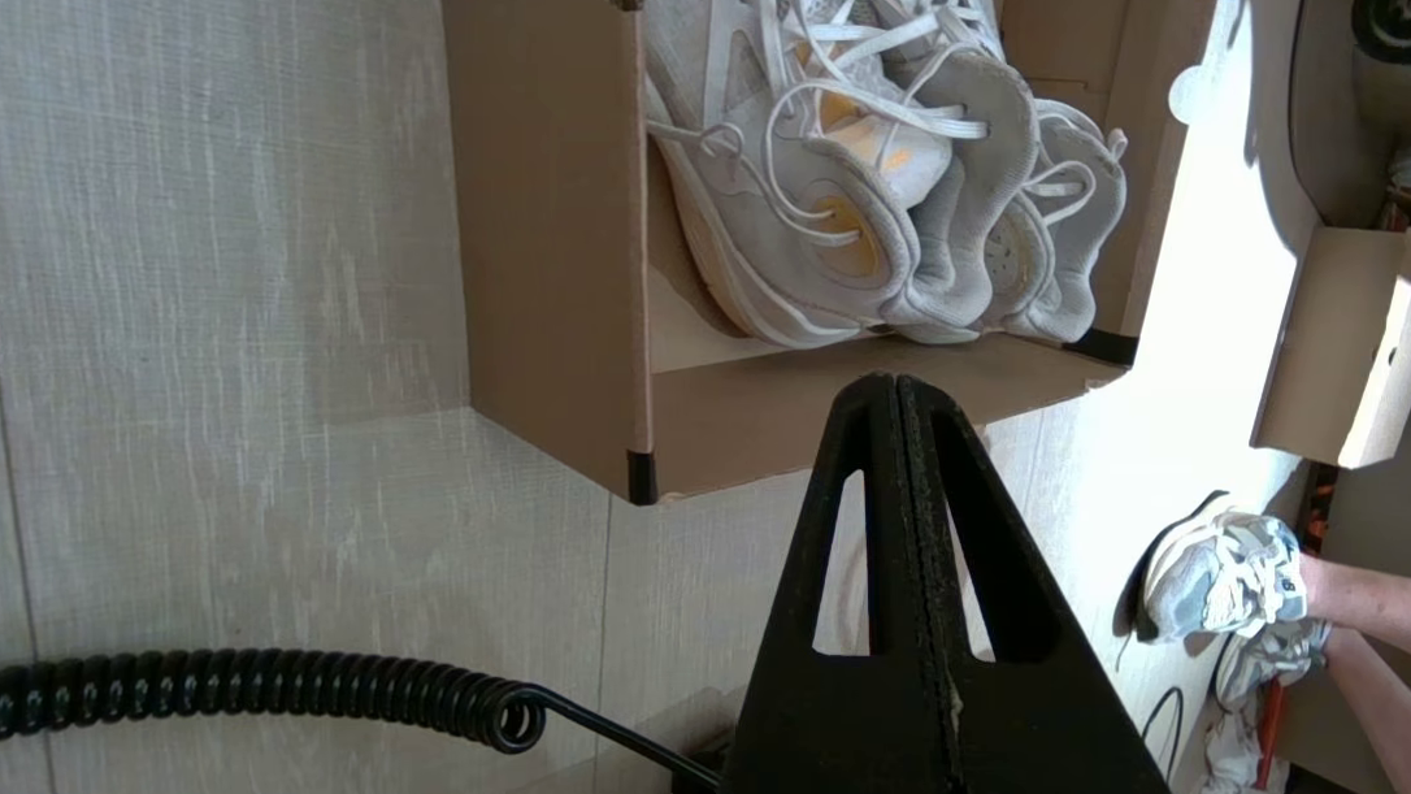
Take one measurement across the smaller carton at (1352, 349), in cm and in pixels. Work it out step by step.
Actual span: about 26.3 cm
Opposite edges: (1321, 463), (1386, 231)
Span in the image = sqrt((1386 - 1321)^2 + (463 - 231)^2) = 241 px
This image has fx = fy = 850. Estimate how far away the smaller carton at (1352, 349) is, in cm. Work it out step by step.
Distance = focal length * actual span / span in the image = 850 * 26.3 / 241 = 92.8 cm
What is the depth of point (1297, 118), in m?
0.815
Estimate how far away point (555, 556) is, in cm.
34.1
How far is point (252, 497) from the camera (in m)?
0.256
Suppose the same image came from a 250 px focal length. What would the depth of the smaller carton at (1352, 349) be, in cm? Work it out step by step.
Distance = focal length * actual span / span in the image = 250 * 26.3 / 241 = 27.3 cm
